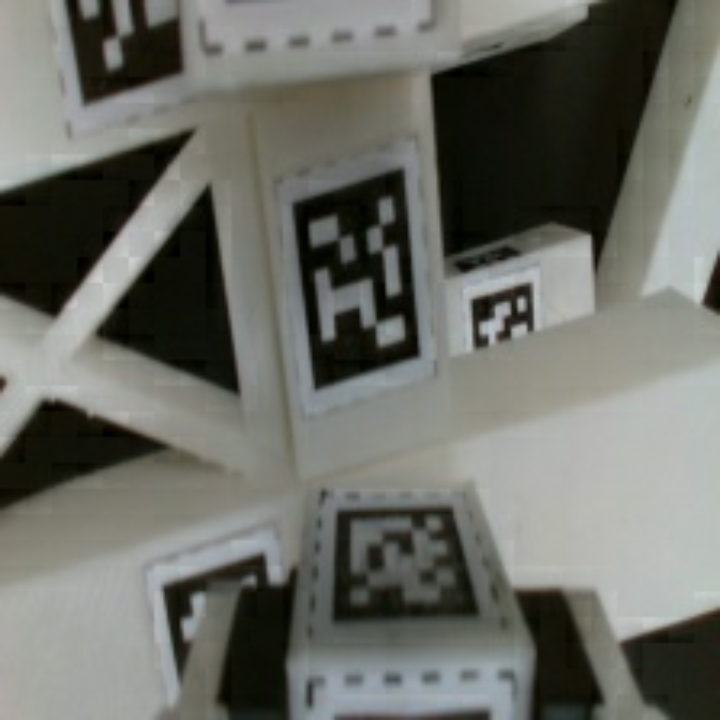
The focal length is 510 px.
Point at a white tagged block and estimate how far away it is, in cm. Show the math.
Location: (406, 605)
Endpoints: (297, 604), (515, 604)
Size in pixels = 515 - 297 = 218 px
Actual size ≈ 2.9 cm
Distance = focal length * actual size / size in pixels = 510 * 2.9 / 218 = 6.8 cm
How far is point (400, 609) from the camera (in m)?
0.066
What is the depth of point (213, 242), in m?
0.186
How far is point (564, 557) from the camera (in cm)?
10.0
